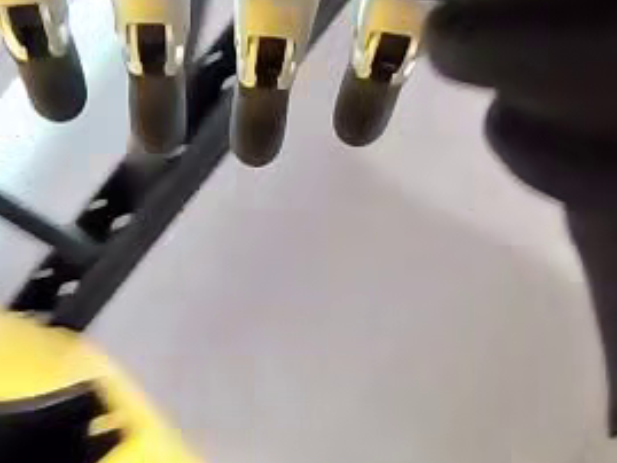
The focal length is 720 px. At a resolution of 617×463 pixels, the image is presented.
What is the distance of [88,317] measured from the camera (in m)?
0.69

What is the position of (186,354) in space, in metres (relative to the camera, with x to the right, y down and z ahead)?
(-0.119, 0.119, 0.690)

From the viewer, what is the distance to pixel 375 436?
631 mm

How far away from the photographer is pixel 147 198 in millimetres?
738

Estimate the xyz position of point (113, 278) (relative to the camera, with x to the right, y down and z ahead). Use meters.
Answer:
(-0.192, 0.044, 0.692)

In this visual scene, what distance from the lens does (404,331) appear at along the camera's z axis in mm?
661

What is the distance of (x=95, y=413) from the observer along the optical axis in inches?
6.08

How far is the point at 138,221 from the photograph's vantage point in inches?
28.66

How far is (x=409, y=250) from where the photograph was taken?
68.7 cm

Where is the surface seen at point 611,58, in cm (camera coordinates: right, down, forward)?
(3.4, -1.9, 9.4)

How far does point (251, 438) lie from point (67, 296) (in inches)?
8.87

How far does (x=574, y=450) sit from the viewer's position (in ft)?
1.97

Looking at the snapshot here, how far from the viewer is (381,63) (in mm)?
194
